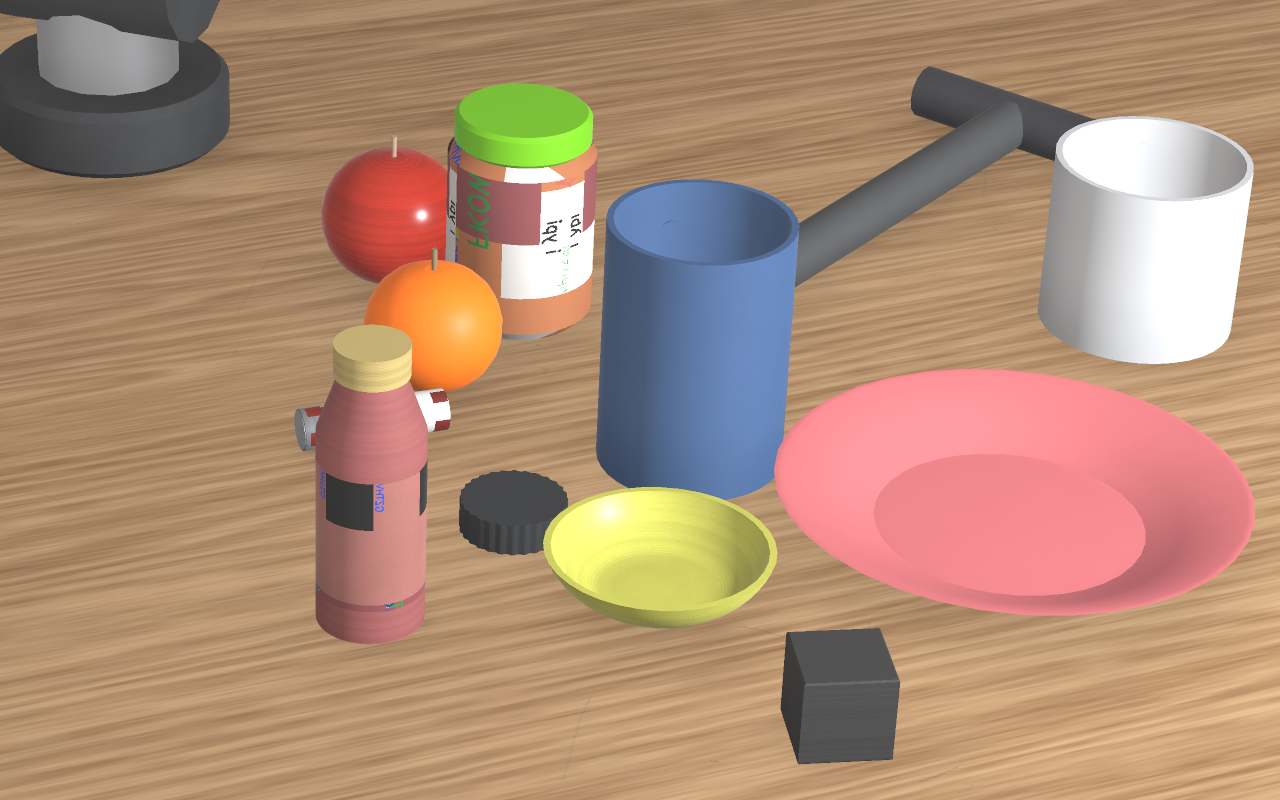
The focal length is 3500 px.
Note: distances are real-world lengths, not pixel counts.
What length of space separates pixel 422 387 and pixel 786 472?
0.175 metres

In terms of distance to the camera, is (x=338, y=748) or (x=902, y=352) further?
(x=902, y=352)

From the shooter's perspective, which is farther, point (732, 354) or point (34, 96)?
point (34, 96)

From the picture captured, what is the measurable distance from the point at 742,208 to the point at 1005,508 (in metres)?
0.169

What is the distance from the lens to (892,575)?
1.401m

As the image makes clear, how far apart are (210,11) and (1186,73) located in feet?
1.744

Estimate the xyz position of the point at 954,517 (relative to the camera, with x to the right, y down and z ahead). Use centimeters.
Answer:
(13.2, 4.9, 146.6)

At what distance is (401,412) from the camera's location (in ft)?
4.366

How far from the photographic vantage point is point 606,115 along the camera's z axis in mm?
1810

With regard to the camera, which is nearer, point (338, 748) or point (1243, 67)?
point (338, 748)

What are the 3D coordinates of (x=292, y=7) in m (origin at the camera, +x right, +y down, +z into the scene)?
(-0.190, -0.215, 1.914)

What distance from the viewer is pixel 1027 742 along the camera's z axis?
4.370 feet

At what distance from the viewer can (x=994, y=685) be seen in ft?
4.478

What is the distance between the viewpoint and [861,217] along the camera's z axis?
1672 mm

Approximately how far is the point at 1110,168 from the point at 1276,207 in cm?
14.3

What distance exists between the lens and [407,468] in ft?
4.389

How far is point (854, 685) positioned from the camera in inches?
51.08
